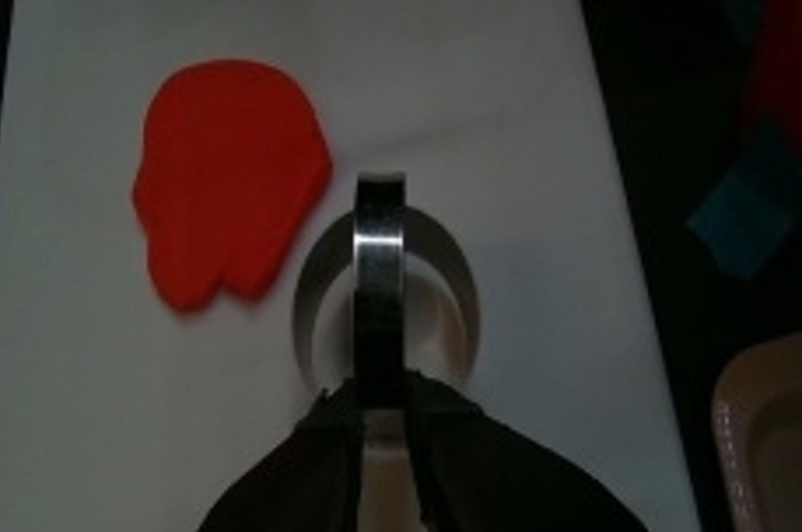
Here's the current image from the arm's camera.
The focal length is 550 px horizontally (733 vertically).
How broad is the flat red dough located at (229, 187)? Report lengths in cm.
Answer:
8.5 cm or so.
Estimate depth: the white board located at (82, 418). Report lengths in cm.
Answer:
22.2 cm from the camera.
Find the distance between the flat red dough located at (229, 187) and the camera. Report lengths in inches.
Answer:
It's 8.7 in away.
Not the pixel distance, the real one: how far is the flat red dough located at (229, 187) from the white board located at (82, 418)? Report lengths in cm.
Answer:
About 9.2 cm, straight-line.
